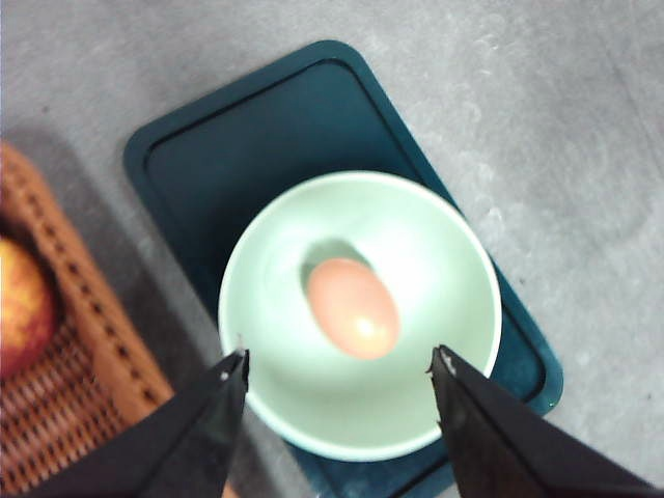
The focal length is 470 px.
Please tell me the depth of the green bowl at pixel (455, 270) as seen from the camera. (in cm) About 26 centimeters.
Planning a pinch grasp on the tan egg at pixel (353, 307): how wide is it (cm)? 4 centimeters wide.
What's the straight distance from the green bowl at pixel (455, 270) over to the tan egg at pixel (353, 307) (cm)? Around 6 centimeters.
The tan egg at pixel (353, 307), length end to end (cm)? around 6 centimeters
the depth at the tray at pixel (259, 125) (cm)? I'd estimate 30 centimeters.
